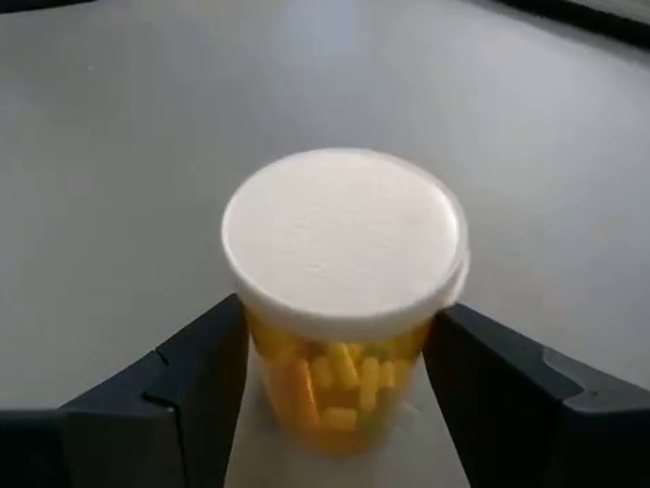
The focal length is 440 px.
What distance is the spot at pixel (293, 175) from the camera at?
approximately 86 mm
Q: distance between the spot at pixel (462, 105) and the orange medicine bottle at pixel (343, 271)?
approximately 215 mm
Tell me the distance between the spot at pixel (440, 178) and the spot at pixel (538, 225).
approximately 46 mm
how far away is the spot at pixel (440, 178) from the camera in this shot
approximately 203 mm
Is the orange medicine bottle at pixel (343, 271) in excess of 200 mm from the lens? True or false?
false
Estimate the distance from the camera to the spot at pixel (439, 83).
approximately 273 mm
